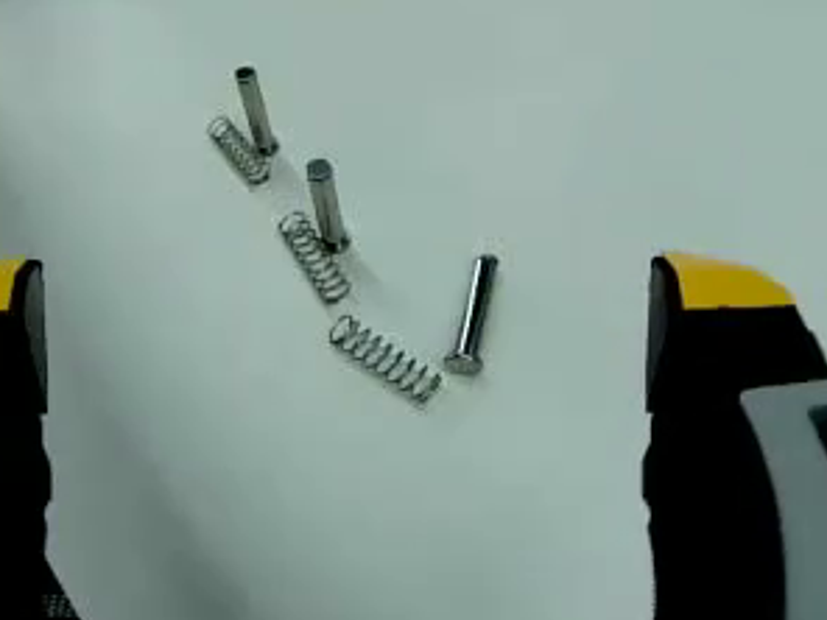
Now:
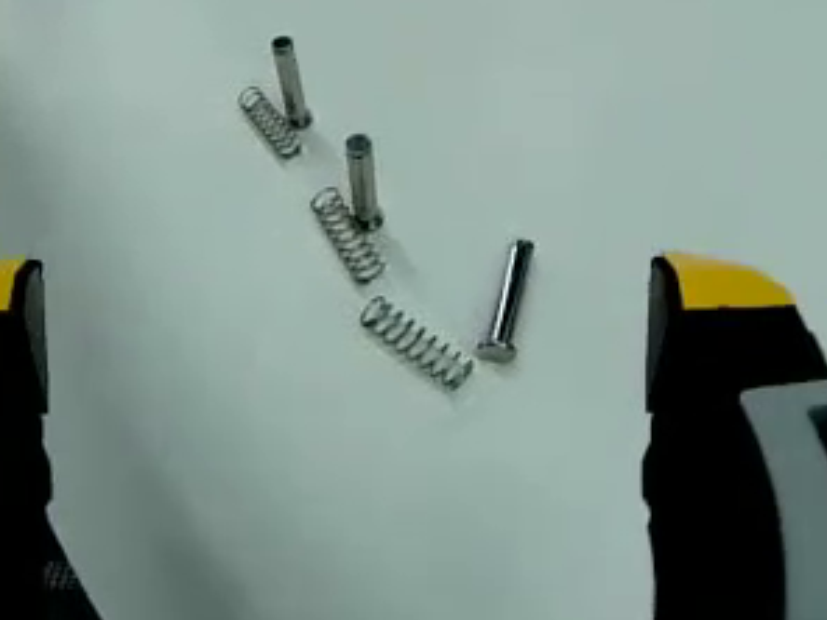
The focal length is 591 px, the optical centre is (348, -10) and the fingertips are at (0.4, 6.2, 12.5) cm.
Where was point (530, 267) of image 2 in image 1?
[495, 282]
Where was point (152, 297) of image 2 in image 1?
[132, 318]
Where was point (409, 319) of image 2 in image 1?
[376, 336]
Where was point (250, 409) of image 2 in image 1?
[227, 425]
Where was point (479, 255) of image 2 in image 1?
[445, 270]
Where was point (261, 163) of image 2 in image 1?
[231, 188]
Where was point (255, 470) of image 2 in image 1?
[235, 484]
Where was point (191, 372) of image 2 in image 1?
[171, 390]
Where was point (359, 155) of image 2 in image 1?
[320, 178]
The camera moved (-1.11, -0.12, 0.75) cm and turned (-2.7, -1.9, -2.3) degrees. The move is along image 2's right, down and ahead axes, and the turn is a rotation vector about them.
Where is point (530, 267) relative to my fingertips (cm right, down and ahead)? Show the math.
Match in image 1: (495, 282)
Lens distortion: too large to triangulate
Depth: about 24.0 cm
Right of the camera: about 8.3 cm
Down from the camera: about 12.7 cm
From the fingertips = (right, down, depth) - fingertips = (8.3, 12.7, 24.0) - (0.4, 6.2, 12.5) = (7.9, 6.5, 11.5) cm
Would closing now pinch that exact spot? no
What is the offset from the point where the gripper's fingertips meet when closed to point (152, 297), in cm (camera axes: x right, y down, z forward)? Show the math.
Match in image 1: (132, 318)
Lens distortion: too large to triangulate
Depth: about 24.1 cm
Right of the camera: about -9.3 cm
Down from the camera: about 14.5 cm
From the fingertips = (right, down, depth) - fingertips = (-9.3, 14.5, 24.1) - (0.4, 6.2, 12.5) = (-9.7, 8.3, 11.6) cm
Would closing now pinch that exact spot? no
